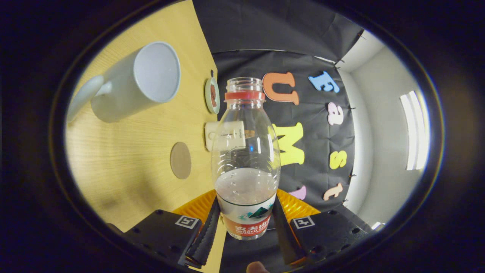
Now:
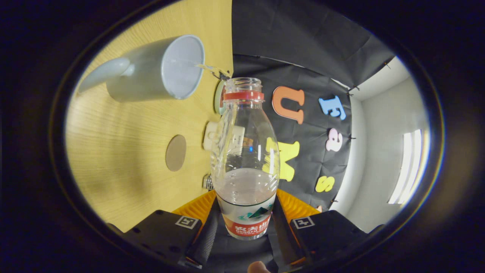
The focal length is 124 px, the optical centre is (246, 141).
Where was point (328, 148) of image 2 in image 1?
[331, 123]
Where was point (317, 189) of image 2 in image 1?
[332, 166]
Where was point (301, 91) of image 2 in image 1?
[289, 74]
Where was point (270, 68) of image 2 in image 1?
[253, 59]
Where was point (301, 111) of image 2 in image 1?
[294, 92]
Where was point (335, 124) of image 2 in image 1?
[331, 98]
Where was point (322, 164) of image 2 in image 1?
[329, 140]
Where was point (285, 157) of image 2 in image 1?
[290, 140]
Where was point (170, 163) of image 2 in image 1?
[177, 172]
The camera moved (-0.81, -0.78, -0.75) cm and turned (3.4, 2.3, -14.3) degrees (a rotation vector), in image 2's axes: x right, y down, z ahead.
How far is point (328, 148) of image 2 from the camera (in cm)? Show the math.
Match in image 1: (331, 123)
Lens distortion: too large to triangulate
Depth ≈ 98.9 cm
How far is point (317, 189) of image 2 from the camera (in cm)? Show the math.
Match in image 1: (332, 166)
Lens distortion: too large to triangulate
Depth ≈ 96.8 cm
